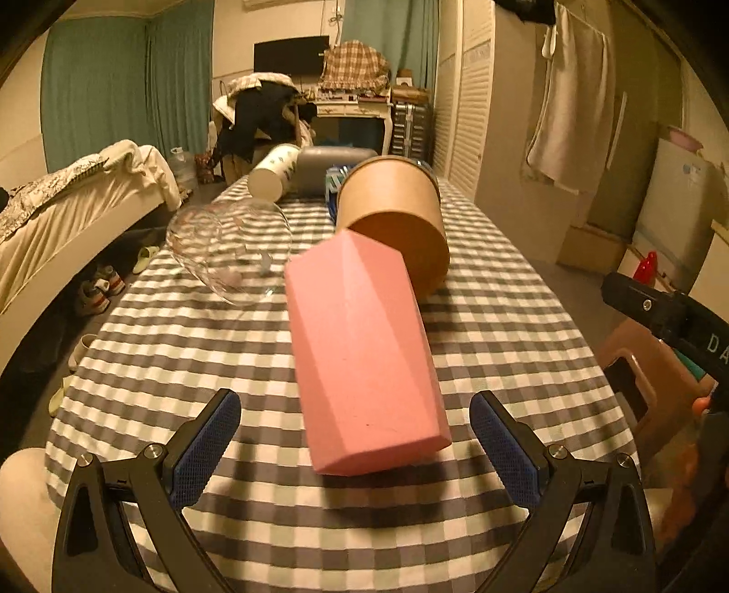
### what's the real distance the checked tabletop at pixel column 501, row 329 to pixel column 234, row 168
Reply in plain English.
The estimated distance from pixel column 234, row 168 to the checked tabletop at pixel column 501, row 329 is 2054 millimeters.

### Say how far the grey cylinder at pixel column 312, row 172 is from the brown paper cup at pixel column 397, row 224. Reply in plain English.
From the grey cylinder at pixel column 312, row 172 to the brown paper cup at pixel column 397, row 224 it is 224 millimeters.

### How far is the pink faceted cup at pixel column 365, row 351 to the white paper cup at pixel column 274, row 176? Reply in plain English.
The pink faceted cup at pixel column 365, row 351 and the white paper cup at pixel column 274, row 176 sit about 300 millimeters from each other.

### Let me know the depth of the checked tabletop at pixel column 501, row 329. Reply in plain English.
The checked tabletop at pixel column 501, row 329 lies at roughly 176 millimeters from the camera.

